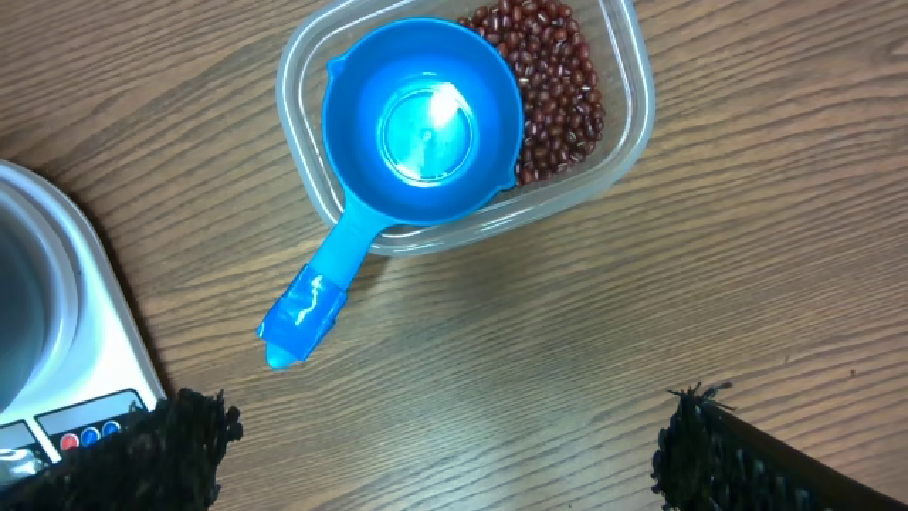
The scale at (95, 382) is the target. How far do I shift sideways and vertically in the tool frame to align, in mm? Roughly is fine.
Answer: Left 214 millimetres; down 114 millimetres.
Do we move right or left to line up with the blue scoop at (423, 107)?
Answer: Left.
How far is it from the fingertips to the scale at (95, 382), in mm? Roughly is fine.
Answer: 282 millimetres.
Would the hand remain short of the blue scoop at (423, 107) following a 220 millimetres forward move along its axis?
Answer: No.
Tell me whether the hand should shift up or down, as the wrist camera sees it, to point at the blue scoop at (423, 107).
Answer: Up.
